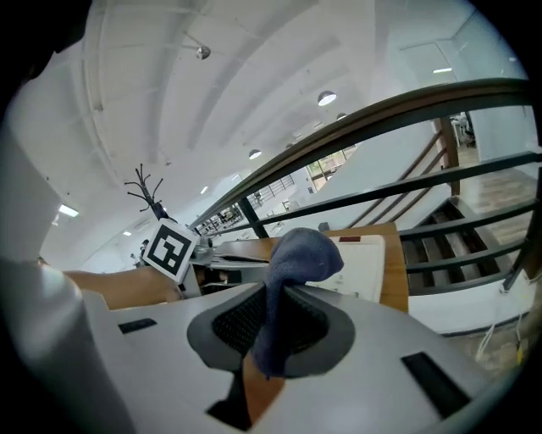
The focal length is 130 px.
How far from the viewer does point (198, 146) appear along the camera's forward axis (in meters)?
4.319

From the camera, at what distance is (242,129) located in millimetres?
4784

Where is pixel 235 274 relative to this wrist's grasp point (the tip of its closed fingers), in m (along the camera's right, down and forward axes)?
(-0.045, 0.024, 0.063)

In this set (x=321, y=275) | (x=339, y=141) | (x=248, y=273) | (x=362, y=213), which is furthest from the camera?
(x=362, y=213)

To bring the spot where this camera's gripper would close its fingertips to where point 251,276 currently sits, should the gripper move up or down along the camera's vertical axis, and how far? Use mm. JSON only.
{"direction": "down", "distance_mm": 33}

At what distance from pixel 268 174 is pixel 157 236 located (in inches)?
16.78

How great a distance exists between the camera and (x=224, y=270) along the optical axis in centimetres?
16.7

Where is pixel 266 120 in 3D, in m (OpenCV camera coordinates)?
(-0.277, -4.466, 4.937)

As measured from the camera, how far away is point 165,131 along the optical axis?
2730 millimetres

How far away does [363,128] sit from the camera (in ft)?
0.796

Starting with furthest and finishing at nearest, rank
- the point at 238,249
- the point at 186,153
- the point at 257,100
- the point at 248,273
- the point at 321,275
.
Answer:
1. the point at 186,153
2. the point at 257,100
3. the point at 238,249
4. the point at 248,273
5. the point at 321,275

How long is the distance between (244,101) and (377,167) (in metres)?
4.597

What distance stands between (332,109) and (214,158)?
610.6 centimetres

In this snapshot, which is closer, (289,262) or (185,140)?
(289,262)

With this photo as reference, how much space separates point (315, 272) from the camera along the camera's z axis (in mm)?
98

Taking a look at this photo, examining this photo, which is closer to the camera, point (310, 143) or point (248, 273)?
point (248, 273)

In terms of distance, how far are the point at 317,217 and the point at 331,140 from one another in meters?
2.296

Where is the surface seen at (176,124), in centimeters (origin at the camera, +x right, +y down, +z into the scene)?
(-287.9, -287.5, 277.8)

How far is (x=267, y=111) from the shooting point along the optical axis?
4416mm

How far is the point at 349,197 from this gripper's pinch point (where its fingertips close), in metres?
0.382

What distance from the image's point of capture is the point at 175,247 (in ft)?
0.461

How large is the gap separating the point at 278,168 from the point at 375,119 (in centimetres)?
33.2

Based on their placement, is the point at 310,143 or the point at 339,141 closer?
the point at 339,141

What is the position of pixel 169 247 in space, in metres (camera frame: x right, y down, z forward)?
(-0.133, 0.035, 0.138)

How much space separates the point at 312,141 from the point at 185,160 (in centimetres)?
569.1

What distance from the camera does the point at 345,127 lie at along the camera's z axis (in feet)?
0.875

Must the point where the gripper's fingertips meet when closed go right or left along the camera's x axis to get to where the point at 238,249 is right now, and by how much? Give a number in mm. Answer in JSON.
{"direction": "left", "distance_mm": 200}
